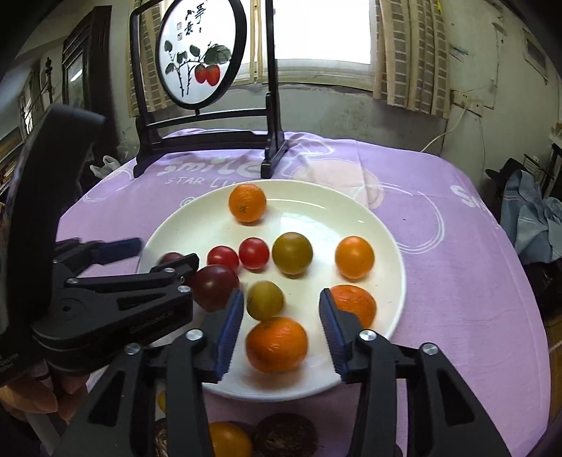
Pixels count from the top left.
<question>Does the small orange tomato at (354, 257) fall at a range of less than 39 centimeters from the camera? True or false?</question>
<answer>True</answer>
<question>Tell me how far into the scene the purple tablecloth at (439, 281) sits, measured from the camera. [cm]</question>
<answer>18.4 centimeters</answer>
<question>Range to the white plate at (383, 246) (cm)?</question>
<answer>20.1 centimeters</answer>
<question>whether pixel (392, 146) is farther from the viewer than the green-orange fruit at (292, 253)
True or false?</question>
<answer>True</answer>
<question>Work out how far the large orange at (276, 345) is from the camera's viewpoint. [cm]</question>
<answer>12.3 centimeters</answer>
<question>Which is nearer in depth, pixel (454, 237) or pixel (346, 289)?</question>
<answer>Pixel (346, 289)</answer>
<question>Say how much deeper pixel (458, 304) sits than pixel (296, 358). [cm]</question>
<answer>3.9 centimeters</answer>
